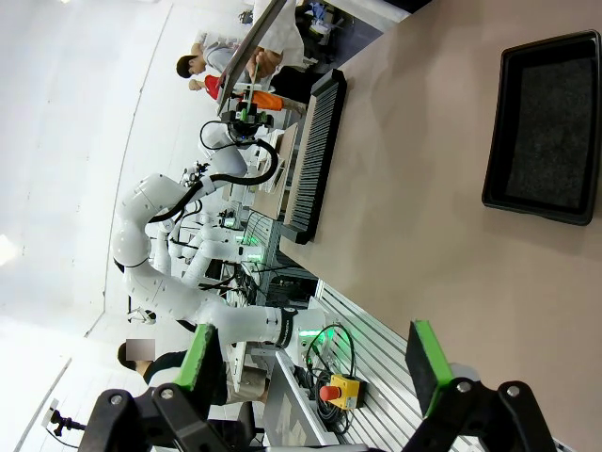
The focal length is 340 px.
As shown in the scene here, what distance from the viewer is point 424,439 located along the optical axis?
76 millimetres

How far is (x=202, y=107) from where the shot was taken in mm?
4408

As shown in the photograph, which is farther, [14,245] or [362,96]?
[14,245]

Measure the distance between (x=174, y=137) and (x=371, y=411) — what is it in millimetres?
4535

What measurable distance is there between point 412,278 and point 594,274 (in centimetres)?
27.8

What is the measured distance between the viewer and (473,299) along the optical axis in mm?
350

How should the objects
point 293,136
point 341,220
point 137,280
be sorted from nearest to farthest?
point 341,220, point 137,280, point 293,136

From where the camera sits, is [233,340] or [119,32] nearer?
[233,340]

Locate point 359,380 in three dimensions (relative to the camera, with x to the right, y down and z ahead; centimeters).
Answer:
(14.1, 35.9, 77.3)

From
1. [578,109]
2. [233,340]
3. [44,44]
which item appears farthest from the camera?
[44,44]

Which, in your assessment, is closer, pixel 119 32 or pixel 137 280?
pixel 137 280

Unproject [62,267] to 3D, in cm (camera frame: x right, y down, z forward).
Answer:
(-367.1, 51.4, 429.0)

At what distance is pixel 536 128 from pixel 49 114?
5355 mm

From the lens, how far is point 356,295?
0.62 m

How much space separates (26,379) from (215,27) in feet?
16.84

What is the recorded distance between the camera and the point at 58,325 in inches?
152.76

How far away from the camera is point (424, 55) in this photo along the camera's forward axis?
20.37 inches

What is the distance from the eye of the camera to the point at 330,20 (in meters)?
3.88

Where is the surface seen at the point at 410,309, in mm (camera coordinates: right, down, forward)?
(155, 107, 462)

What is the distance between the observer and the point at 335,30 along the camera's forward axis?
12.959 feet

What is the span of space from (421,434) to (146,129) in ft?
16.35

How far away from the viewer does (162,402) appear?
0.09 metres

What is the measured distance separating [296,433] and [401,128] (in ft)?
3.10
